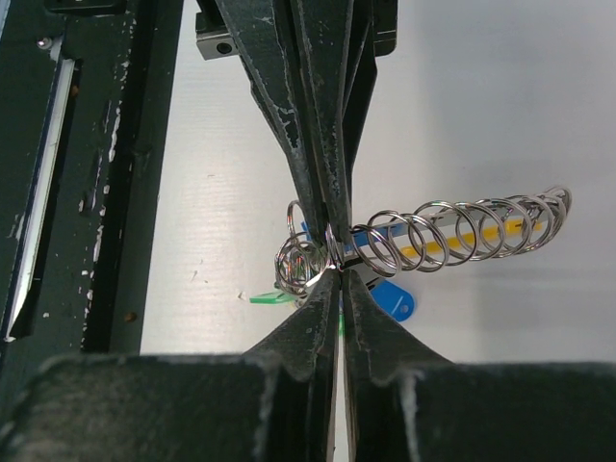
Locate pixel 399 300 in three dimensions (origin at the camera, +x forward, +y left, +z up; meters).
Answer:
(0.270, -0.061, -0.046)

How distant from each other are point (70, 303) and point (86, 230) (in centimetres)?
5.5

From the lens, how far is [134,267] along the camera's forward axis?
329 millimetres

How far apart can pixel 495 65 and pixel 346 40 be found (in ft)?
0.836

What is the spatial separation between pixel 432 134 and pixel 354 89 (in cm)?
17.1

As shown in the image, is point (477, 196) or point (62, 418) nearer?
point (62, 418)

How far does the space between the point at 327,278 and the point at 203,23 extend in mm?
113

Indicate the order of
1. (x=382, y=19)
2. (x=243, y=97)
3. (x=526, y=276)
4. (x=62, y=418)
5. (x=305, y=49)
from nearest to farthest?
1. (x=62, y=418)
2. (x=305, y=49)
3. (x=382, y=19)
4. (x=526, y=276)
5. (x=243, y=97)

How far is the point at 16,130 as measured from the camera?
1.169 ft

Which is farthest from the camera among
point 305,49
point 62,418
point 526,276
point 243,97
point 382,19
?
point 243,97

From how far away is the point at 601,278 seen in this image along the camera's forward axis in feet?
0.853

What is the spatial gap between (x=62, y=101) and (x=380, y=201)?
0.910 feet

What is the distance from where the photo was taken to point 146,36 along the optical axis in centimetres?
37.6

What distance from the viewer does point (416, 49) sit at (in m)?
0.327

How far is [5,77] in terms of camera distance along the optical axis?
372mm

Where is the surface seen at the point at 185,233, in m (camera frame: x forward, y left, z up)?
(0.316, 0.090, -0.002)

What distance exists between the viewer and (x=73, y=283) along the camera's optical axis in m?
0.316

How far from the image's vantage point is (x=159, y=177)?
0.342m

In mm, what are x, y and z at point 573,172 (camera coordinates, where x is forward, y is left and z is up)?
(281, -192, 42)

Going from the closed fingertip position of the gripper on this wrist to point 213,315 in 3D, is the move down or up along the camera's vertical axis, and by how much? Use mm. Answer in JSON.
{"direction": "down", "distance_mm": 42}

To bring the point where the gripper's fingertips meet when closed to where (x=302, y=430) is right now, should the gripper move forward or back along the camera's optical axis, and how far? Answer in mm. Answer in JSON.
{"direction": "back", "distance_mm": 102}

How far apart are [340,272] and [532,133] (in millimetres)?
238

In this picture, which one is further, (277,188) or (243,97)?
(243,97)

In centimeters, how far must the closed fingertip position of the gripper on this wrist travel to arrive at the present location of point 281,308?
14.8

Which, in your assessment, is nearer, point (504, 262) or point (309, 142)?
point (309, 142)

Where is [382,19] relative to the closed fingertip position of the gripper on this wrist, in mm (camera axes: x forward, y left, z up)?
(2, -16, 96)

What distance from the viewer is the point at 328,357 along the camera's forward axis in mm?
77
